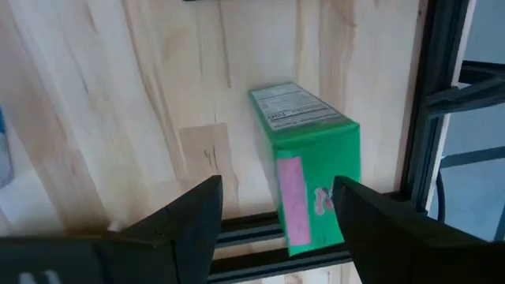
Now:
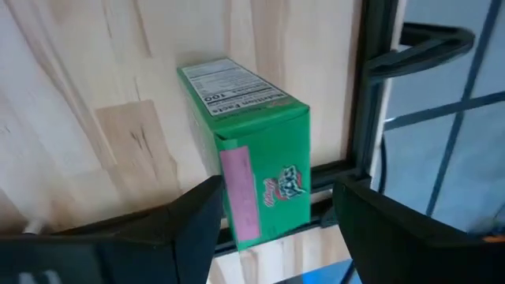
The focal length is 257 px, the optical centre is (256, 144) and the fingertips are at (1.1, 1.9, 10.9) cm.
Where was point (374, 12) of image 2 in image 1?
[434, 52]
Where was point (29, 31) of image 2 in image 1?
[144, 69]
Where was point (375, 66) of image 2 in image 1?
[433, 101]
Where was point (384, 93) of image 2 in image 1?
[443, 128]
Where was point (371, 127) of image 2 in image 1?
[428, 161]
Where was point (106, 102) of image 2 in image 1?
[189, 123]
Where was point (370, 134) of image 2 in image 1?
[427, 168]
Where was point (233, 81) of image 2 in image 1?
[295, 102]
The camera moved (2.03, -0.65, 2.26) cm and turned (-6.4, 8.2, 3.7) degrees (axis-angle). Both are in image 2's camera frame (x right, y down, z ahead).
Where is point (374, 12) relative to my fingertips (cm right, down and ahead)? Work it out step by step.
In image 1: (434, 52)
Lens distortion: small, but the shift is too small to rely on once the turn is undone
Estimated depth: about 21.0 cm
Right of the camera: about 9.8 cm
Down from the camera: about -10.9 cm
Offset = (right, down, depth) - fingertips = (9.8, -10.9, 21.0) - (1.1, 1.9, 10.9) = (8.7, -12.8, 10.1) cm
Between the fingers? no
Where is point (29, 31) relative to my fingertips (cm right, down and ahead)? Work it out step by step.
In image 1: (144, 69)
Lens distortion: small
Corrected for the turn = (144, 69) rotated by (6.4, -8.2, -3.7) degrees = (85, 39)
Disparity in x = 85 - 29 = 56 px
Pixels from centre = 85 - 256 = -171 px
Depth = (focal length * move right - pixels from centre * move ahead) / disparity = (257 * 2.03 - (-171) * 2.26) / 56 = (521.71 - (-386.46)) / 56 = 908.17 / 56 = 16.2 cm
Right of the camera: about -14.5 cm
Down from the camera: about -7.2 cm
Offset = (right, down, depth) - fingertips = (-14.5, -7.2, 16.2) - (1.1, 1.9, 10.9) = (-15.6, -9.1, 5.3) cm
Between the fingers? no
